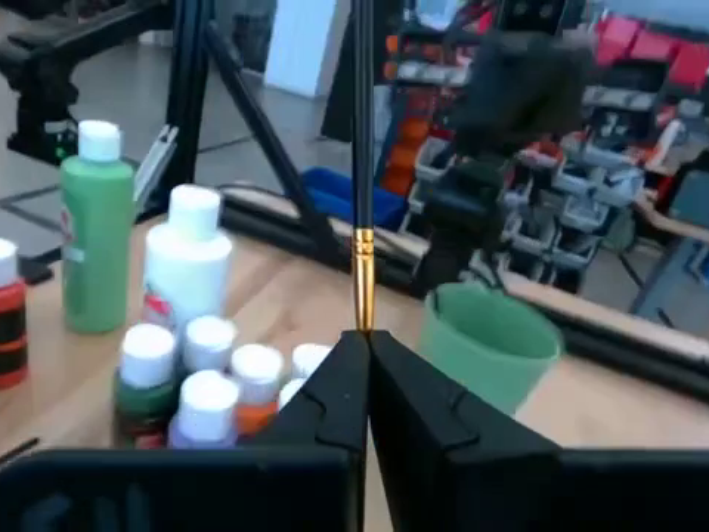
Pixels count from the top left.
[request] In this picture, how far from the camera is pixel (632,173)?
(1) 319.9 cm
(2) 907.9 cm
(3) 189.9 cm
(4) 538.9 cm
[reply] (3) 189.9 cm
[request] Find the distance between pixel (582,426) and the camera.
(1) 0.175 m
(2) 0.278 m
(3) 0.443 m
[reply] (3) 0.443 m
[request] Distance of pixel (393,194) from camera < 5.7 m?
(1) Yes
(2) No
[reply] (1) Yes
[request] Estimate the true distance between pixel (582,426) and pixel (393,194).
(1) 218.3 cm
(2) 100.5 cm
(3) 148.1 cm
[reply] (1) 218.3 cm
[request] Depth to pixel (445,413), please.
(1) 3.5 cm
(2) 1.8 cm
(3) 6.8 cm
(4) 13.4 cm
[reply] (3) 6.8 cm
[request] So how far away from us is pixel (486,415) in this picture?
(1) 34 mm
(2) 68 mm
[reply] (2) 68 mm
